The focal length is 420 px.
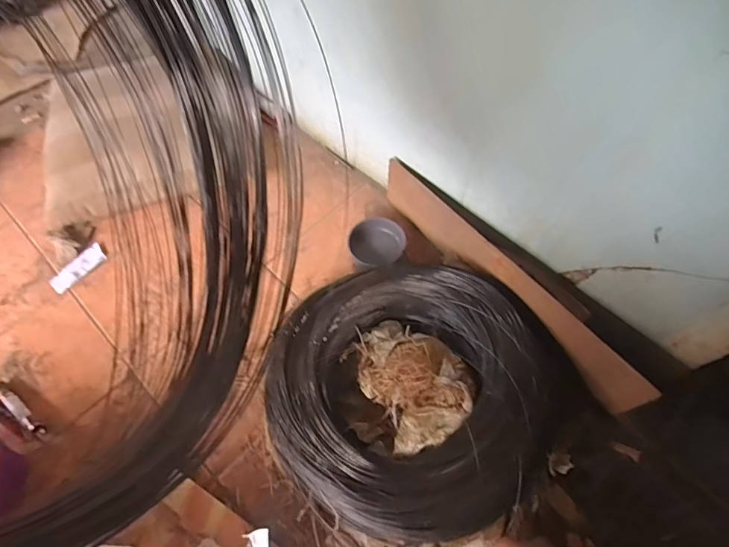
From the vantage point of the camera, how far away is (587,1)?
39.5 cm

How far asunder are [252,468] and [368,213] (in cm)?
45.8

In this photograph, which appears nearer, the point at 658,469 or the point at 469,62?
the point at 469,62

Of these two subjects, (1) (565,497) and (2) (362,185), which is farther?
(2) (362,185)

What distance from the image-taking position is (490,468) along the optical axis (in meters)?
0.488

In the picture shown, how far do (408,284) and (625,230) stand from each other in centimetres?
28.2

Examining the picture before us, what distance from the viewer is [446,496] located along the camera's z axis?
19.15 inches

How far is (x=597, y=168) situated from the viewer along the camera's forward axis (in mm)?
477

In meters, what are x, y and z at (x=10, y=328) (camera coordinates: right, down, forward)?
(-0.565, 0.088, 0.674)

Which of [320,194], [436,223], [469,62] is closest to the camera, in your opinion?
[469,62]

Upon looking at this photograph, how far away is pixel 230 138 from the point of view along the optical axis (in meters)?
0.743

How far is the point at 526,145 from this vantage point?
1.718ft

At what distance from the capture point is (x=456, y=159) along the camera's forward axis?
23.93 inches

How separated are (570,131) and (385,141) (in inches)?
11.87

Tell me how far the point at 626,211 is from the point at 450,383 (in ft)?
0.976

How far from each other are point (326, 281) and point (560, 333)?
365 mm

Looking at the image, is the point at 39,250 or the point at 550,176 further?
the point at 39,250

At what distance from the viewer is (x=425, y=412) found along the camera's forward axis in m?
0.551

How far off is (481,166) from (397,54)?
0.619ft

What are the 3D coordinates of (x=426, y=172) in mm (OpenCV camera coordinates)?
(99, -161, 674)

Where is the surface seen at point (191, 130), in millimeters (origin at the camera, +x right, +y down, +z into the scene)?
(-310, -257, 758)

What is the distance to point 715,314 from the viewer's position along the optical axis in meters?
0.496

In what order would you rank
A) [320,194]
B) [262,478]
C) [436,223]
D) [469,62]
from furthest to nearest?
[320,194]
[436,223]
[262,478]
[469,62]
